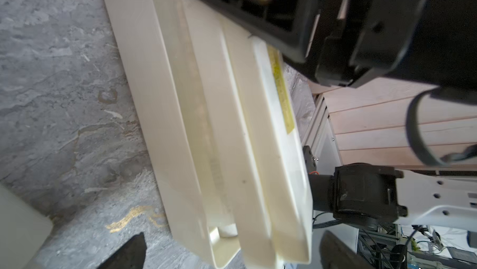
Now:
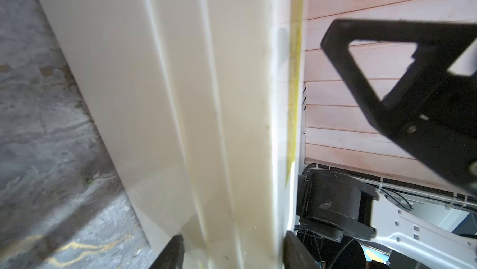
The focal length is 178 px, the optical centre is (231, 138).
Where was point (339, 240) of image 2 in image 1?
[374, 227]
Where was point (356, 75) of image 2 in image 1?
moved
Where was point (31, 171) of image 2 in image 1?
[146, 168]
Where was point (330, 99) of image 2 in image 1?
[351, 103]
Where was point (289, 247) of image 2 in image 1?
on the gripper
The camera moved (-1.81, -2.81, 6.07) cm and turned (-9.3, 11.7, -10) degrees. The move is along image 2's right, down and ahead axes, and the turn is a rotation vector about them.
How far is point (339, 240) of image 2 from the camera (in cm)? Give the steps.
Match in image 1: (374, 227)
Lens distortion: small, but non-square pixels can throw off triangulation
Depth by eye ≈ 23.8 cm
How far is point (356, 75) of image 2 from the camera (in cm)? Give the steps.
Match in image 1: it moved, so can't triangulate
Depth by eye ≈ 10.6 cm
